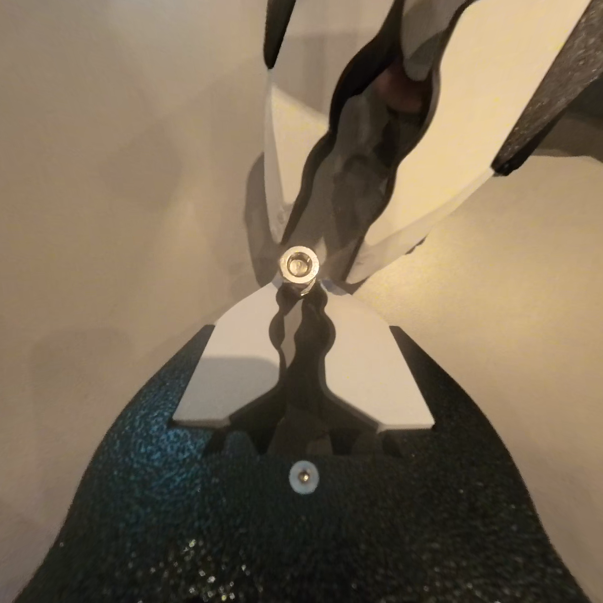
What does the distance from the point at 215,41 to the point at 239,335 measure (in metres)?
0.205

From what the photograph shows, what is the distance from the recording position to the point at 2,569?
0.135 m

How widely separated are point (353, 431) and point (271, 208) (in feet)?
0.270

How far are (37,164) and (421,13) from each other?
0.739 feet

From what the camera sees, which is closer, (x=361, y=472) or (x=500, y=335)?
(x=361, y=472)

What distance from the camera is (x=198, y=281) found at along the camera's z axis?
0.495 ft

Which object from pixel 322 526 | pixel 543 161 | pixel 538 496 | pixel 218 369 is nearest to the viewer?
pixel 322 526

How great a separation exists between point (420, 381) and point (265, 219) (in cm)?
12.2

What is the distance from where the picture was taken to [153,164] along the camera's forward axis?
16.1cm

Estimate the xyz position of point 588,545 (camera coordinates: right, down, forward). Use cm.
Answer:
(14.3, 12.1, 12.6)

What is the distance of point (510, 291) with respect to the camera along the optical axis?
0.469 feet

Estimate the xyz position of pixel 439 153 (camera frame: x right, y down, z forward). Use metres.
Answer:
(0.041, -0.044, 0.075)

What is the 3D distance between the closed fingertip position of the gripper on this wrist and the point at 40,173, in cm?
18.4

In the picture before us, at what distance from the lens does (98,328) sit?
0.149 m

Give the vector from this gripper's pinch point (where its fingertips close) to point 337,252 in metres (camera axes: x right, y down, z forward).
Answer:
(0.021, -0.020, 0.006)

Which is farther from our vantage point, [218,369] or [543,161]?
[543,161]

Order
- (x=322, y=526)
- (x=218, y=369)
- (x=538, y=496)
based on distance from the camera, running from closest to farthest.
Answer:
(x=322, y=526)
(x=218, y=369)
(x=538, y=496)

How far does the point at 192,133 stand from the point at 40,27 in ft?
0.454

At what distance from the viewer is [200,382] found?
7.3 cm

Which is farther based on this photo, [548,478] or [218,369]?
[548,478]

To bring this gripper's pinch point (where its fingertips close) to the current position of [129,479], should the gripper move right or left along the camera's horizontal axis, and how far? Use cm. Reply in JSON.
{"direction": "left", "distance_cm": 3.6}

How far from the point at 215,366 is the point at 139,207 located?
13.4 centimetres

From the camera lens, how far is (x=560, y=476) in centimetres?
13.1

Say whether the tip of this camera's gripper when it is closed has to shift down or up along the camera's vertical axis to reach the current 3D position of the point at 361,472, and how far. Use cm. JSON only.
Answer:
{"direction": "down", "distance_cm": 4.3}

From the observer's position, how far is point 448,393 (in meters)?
0.071

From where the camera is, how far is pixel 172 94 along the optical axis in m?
0.166

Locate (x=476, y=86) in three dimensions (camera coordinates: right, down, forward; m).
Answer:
(0.048, -0.058, 0.069)
